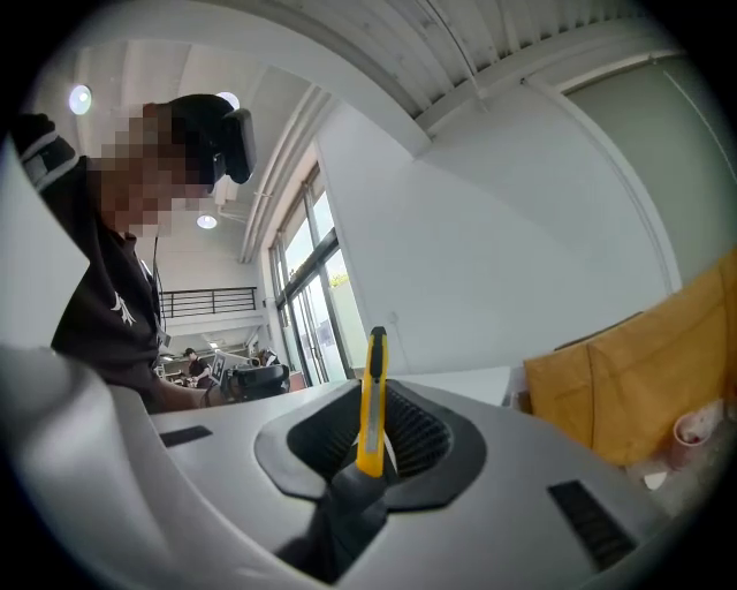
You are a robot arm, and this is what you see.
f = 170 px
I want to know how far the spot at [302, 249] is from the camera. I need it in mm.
3648 millimetres
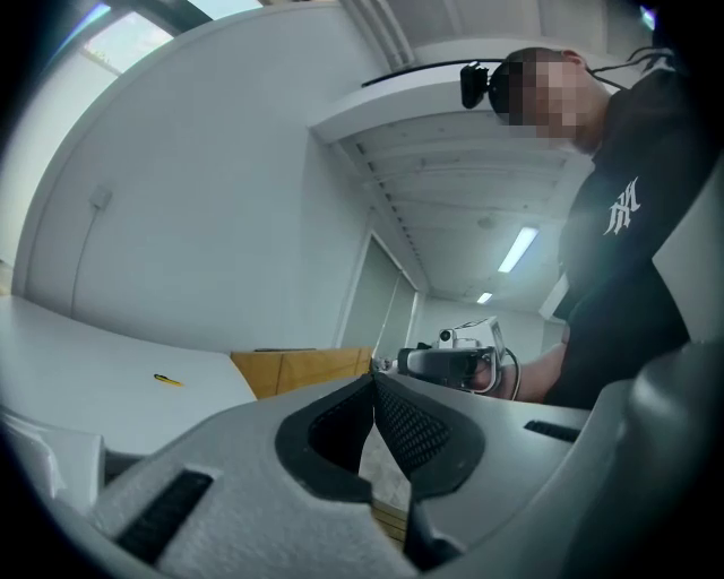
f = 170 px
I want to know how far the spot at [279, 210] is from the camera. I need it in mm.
1046 millimetres
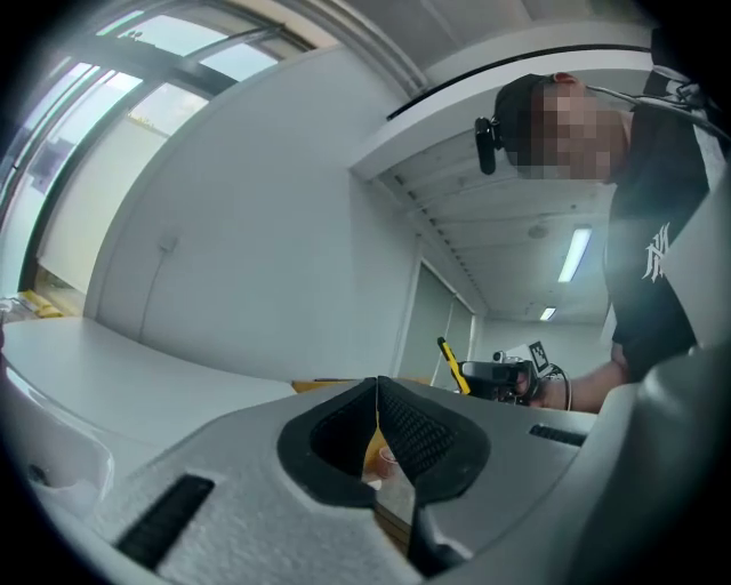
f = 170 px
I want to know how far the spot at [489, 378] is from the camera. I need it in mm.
231 millimetres
